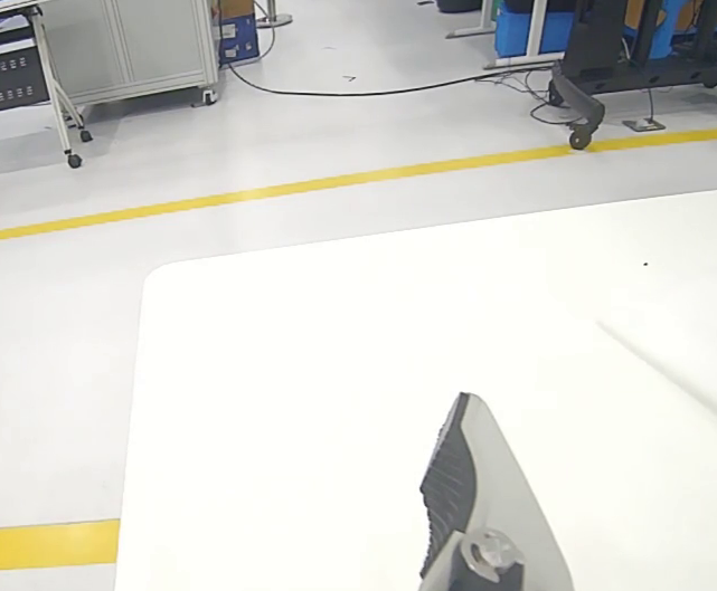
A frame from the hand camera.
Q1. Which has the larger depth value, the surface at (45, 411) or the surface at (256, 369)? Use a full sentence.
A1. Between the surface at (45, 411) and the surface at (256, 369), the one lying at greater depth is the surface at (45, 411).

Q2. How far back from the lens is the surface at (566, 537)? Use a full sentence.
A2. Looking through the camera, the surface at (566, 537) is about 1.0 feet away.

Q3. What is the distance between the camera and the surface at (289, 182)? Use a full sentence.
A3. In camera coordinates, the surface at (289, 182) has a depth of 7.7 feet.

